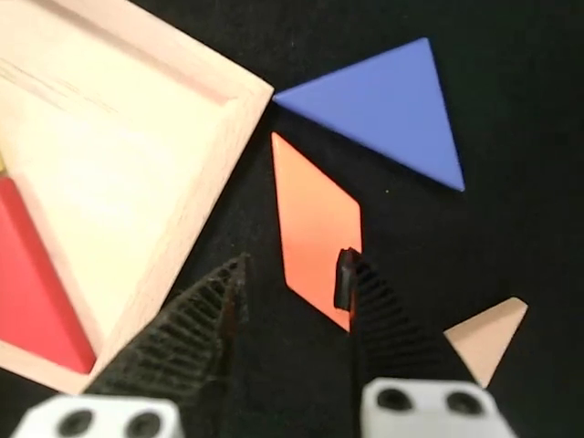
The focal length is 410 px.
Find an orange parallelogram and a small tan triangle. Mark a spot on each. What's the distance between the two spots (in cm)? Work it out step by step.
Orange parallelogram: at (316, 224), depth ≈ 13.6 cm
Small tan triangle: at (488, 337), depth ≈ 14.5 cm
Offset in the image plane ≈ 7.3 cm
Depth offset = 14.5 - 13.6 = 0.9 cm
Straight-line distance = sqrt(offset in the image plane^2 + depth offset^2) = sqrt(7.3^2 + 0.9^2) = 7.4 cm
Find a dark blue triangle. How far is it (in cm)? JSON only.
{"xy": [383, 104], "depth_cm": 12.5}
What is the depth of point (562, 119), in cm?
13.8
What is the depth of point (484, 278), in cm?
14.9
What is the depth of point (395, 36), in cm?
12.8
